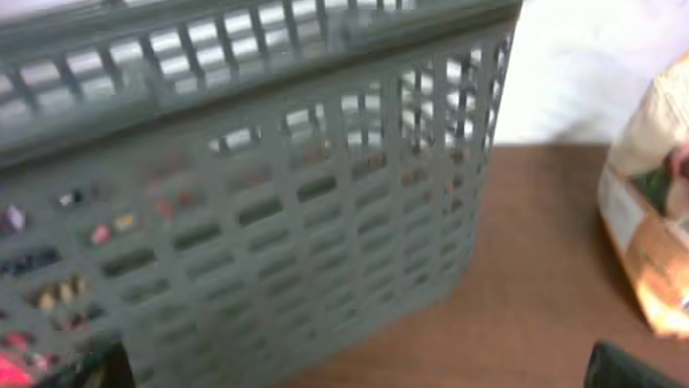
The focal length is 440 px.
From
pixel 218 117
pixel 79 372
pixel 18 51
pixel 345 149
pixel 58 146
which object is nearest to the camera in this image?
pixel 79 372

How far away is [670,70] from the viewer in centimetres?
38.8

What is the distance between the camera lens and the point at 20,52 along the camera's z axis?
0.382 meters

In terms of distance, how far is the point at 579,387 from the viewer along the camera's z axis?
32.7 cm

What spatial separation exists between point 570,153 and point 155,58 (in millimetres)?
526

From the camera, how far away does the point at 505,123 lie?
62.5 cm

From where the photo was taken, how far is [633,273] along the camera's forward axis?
1.228ft

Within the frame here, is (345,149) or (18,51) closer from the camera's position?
(345,149)

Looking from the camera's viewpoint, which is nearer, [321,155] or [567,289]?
[321,155]

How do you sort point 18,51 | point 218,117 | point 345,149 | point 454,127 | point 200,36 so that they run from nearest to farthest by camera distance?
point 218,117, point 345,149, point 454,127, point 18,51, point 200,36

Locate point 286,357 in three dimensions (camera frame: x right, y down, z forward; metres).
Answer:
(-0.047, 0.134, 0.354)

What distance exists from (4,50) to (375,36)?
345 mm

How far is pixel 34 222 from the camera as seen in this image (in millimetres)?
195

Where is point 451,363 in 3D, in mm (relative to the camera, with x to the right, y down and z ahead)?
(92, 144, 362)

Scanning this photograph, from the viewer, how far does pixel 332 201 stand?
0.271m

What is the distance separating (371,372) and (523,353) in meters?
0.131

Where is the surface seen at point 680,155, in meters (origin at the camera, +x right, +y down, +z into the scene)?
(0.258, -0.030, 0.320)

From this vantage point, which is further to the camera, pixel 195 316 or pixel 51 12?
pixel 51 12

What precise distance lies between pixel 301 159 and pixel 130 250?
3.96 inches

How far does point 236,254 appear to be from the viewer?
0.261 m

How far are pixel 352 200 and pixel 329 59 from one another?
9.7 cm

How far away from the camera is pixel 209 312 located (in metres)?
0.279

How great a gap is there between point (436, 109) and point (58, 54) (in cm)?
34.1
